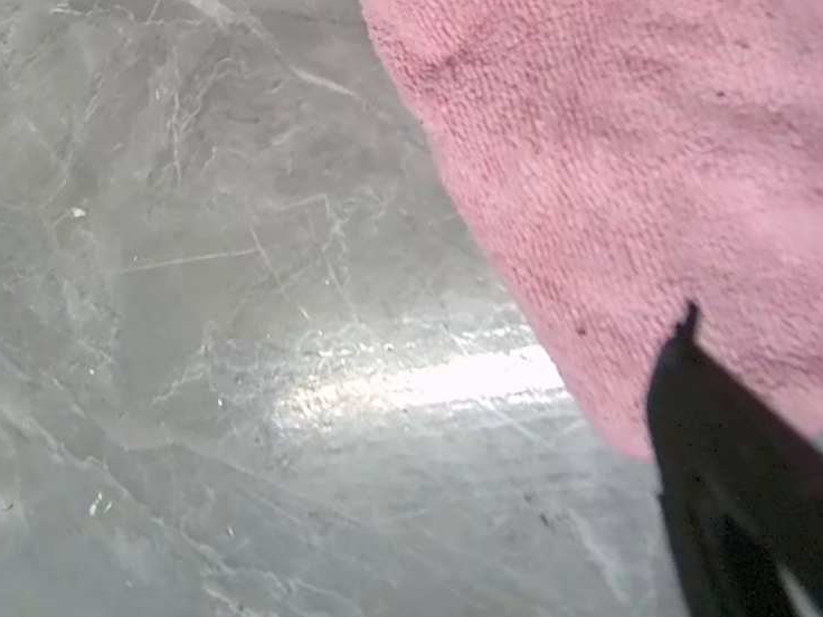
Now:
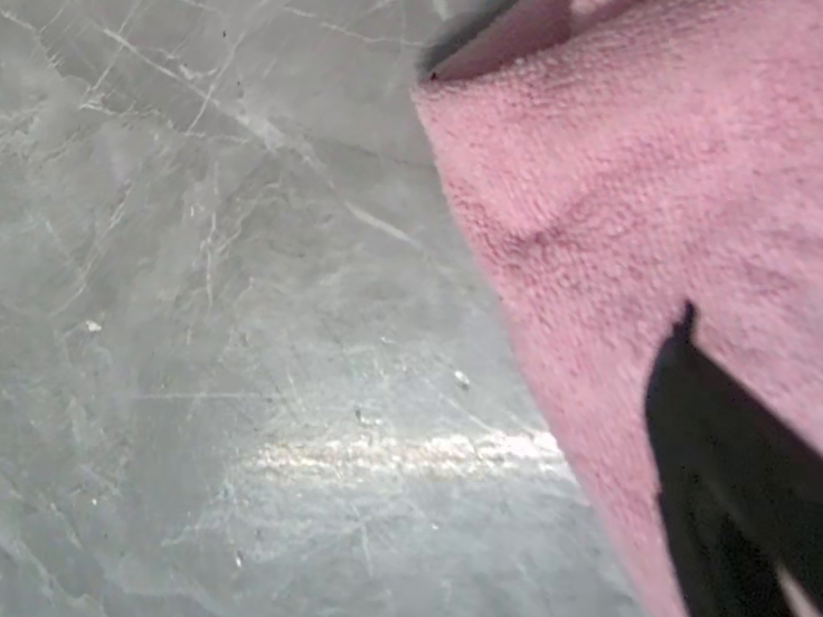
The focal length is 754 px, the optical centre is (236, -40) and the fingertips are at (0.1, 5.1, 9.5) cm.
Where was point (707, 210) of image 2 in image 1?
[591, 14]
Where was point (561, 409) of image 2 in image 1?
[480, 216]
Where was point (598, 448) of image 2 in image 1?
[513, 244]
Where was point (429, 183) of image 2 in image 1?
[362, 37]
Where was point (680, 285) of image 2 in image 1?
[571, 85]
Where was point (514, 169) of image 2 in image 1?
out of view
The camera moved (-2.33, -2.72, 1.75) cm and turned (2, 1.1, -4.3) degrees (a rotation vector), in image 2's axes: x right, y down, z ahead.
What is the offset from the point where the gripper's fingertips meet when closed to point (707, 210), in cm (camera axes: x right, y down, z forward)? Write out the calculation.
In image 1: (591, 14)
Lens distortion: small, but non-square pixels can throw off triangulation
Estimated depth: about 16.9 cm
Right of the camera: about 10.6 cm
Down from the camera: about 5.3 cm
Offset = (right, down, depth) - fingertips = (10.6, 5.3, 16.9) - (0.1, 5.1, 9.5) = (10.5, 0.2, 7.4) cm
Between the fingers? no
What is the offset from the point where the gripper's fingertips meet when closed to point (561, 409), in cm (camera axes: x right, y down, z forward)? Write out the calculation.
In image 1: (480, 216)
Lens distortion: small, but non-square pixels can throw off triangulation
Estimated depth: about 18.6 cm
Right of the camera: about 8.0 cm
Down from the camera: about 10.4 cm
Offset = (right, down, depth) - fingertips = (8.0, 10.4, 18.6) - (0.1, 5.1, 9.5) = (7.9, 5.3, 9.1) cm
Between the fingers? no
